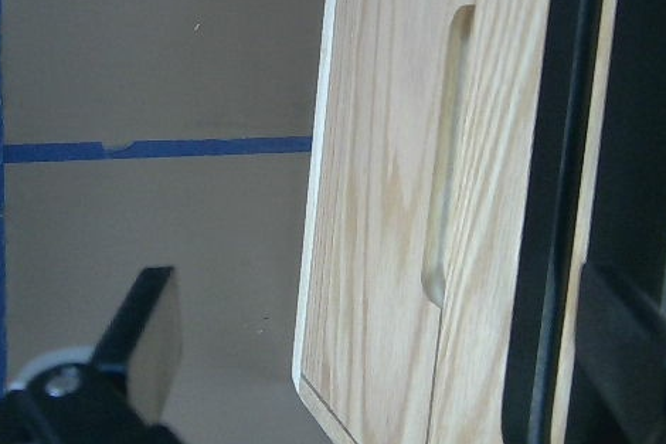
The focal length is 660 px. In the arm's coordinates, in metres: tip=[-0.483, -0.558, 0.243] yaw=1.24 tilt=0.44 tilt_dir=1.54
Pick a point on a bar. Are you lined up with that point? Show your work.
Bar: at (559, 142)
Where the gripper would land: (186, 164)
Gap right in the picture ≈ 0.045 m
Gap up in the picture ≈ 0.033 m
Picture right, in the arm's axes = (cos(yaw), sin(yaw)) = (cos(1.24), sin(1.24)) = (0.325, 0.946)
Picture up, in the arm's axes = (-sin(yaw), cos(yaw)) = (-0.946, 0.325)
Move = gap right × picture right + gap up × picture up = 0.045 × (0.325, 0.946) + 0.033 × (-0.946, 0.325) = (-0.017, 0.053) m
New position = tip + move = (-0.483, -0.558) + (-0.017, 0.053) = (-0.500, -0.505) m
Length of the move = √((-0.017)² + 0.053²) = 0.056 m
Lined up (within 0.02 m)? 0.056 ≥ 0.02, so no
